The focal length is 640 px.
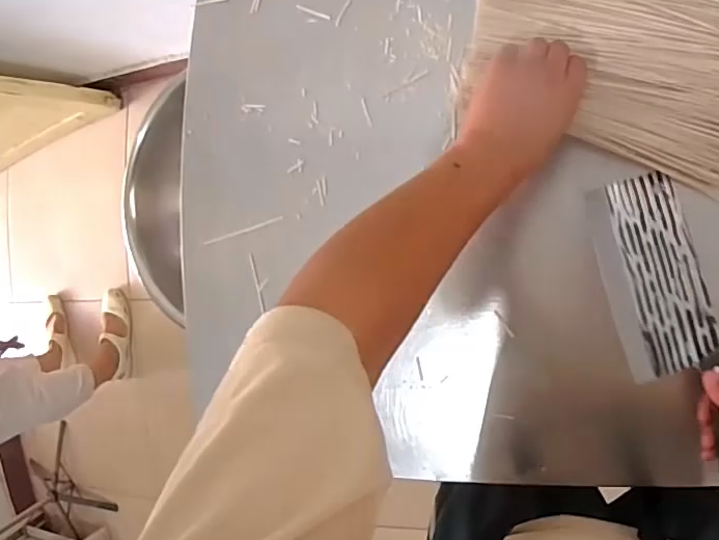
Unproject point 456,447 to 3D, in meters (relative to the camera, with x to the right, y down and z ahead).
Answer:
(0.100, 0.189, 0.662)

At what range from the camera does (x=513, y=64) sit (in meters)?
0.52

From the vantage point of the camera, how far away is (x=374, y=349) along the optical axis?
39.2cm

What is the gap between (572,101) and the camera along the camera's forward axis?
0.51m

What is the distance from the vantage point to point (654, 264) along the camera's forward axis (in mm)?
550

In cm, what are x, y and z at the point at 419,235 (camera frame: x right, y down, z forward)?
(3.9, -2.3, 42.1)

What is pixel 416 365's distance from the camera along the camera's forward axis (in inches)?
26.51

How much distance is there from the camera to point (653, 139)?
1.782 ft

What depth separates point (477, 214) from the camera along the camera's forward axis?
47.0 centimetres

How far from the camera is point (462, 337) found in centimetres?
65.7

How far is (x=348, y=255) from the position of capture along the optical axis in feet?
1.28

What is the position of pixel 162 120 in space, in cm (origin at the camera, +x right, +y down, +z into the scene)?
(-49.9, -35.2, 147.4)
